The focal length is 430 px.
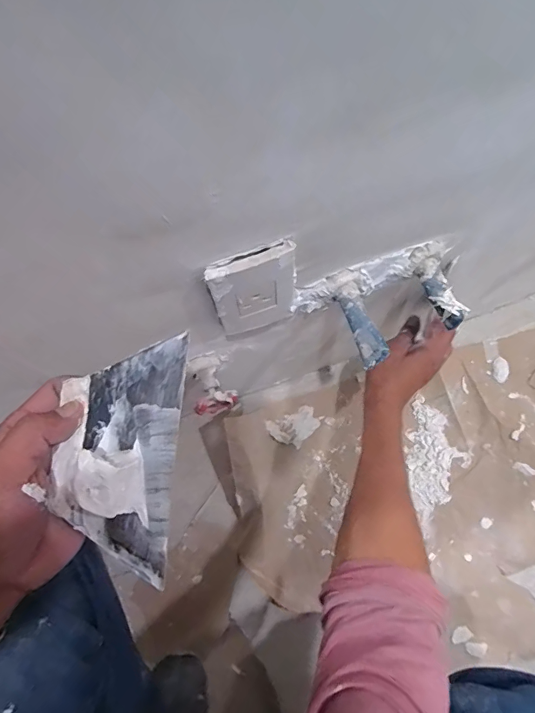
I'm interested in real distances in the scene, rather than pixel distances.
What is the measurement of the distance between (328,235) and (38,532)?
11.37 inches

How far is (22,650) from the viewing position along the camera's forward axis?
1.003 ft

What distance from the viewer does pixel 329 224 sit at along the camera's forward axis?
0.33 metres

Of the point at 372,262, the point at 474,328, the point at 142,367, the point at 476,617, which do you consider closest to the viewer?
the point at 142,367

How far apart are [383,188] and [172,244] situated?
161 mm

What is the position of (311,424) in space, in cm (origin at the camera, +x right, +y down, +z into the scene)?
(7.2, 11.1, 69.6)

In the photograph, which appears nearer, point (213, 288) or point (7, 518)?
point (7, 518)

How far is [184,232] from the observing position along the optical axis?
27.9 centimetres

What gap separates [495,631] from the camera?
0.59 meters

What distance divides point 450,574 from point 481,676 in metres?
0.31

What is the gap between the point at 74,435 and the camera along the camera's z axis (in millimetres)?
278

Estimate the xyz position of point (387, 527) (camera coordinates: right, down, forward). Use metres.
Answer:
(0.108, 0.154, 0.381)

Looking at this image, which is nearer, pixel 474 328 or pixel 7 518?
pixel 7 518

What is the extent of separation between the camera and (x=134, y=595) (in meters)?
0.65

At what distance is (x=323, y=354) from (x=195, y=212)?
41.5 cm

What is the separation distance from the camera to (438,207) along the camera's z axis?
14.47 inches

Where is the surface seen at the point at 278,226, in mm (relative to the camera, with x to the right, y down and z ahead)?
(8, -96, 315)

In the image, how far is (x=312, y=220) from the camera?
32.1 centimetres

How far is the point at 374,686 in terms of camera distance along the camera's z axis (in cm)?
26.3

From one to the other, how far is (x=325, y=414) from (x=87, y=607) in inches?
17.43

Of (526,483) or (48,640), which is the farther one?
(526,483)

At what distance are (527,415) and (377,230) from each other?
0.48 m

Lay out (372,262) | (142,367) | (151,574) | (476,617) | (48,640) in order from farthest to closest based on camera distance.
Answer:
(476,617)
(372,262)
(48,640)
(142,367)
(151,574)
